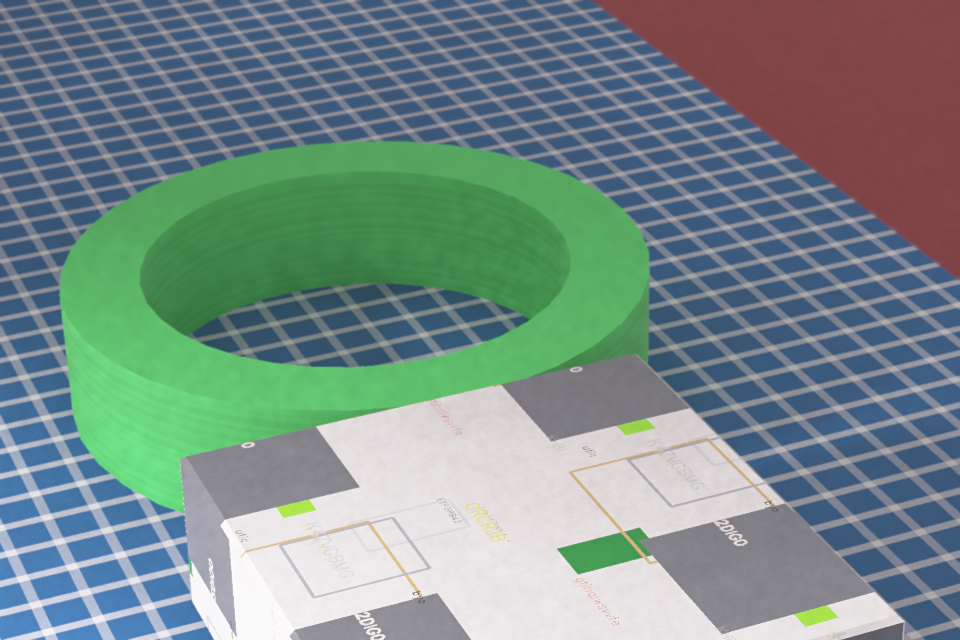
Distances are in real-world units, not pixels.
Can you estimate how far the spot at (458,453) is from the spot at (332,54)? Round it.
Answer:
0.23 meters
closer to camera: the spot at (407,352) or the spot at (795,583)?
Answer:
The spot at (795,583)
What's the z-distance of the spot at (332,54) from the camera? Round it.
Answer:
0.59 meters
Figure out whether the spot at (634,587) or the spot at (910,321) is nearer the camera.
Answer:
The spot at (634,587)
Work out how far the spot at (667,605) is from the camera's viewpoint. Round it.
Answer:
0.34 meters
